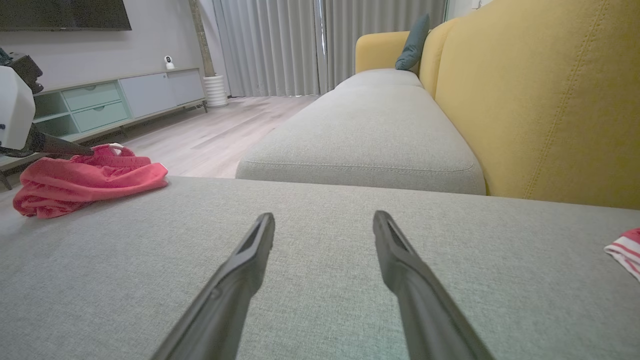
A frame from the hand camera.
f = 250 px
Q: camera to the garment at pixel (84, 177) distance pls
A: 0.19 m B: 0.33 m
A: B
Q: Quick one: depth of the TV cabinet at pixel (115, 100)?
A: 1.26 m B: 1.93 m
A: B
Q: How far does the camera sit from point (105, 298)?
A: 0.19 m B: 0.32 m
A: A
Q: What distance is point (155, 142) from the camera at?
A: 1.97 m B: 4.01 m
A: A
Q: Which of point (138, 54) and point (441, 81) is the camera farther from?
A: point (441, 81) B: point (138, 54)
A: B
